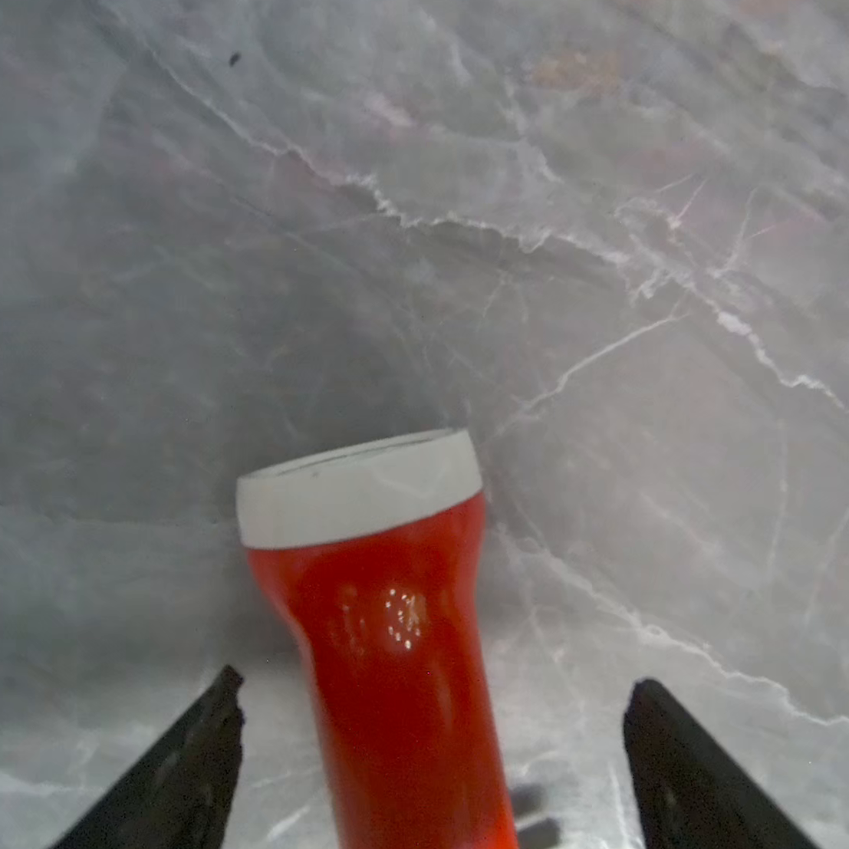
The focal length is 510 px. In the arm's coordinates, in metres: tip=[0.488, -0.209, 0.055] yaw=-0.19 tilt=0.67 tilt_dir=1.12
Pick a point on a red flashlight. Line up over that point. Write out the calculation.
Red flashlight: at (395, 630)
Going straight down, the gripper lands at: (443, 702)
Gap right in the picture ≈ -0.010 m
Gap up in the picture ≈ 0.012 m
Picture right, in the arm's axes = (cos(yaw), sin(yaw)) = (cos(-0.19), sin(-0.19)) = (0.982, -0.189)
Picture up, in the arm's axes = (-sin(yaw), cos(yaw)) = (0.189, 0.982)
Move = gap right × picture right + gap up × picture up = -0.010 × (0.982, -0.189) + 0.012 × (0.189, 0.982) = (-0.008, 0.014) m
Goal = tip + move = (0.488, -0.209) + (-0.008, 0.014) = (0.480, -0.195) m
Length of the move = √((-0.008)² + 0.014²) = 0.016 m
Lined up before the move (within 0.02 m)? 0.016 < 0.02, so yes
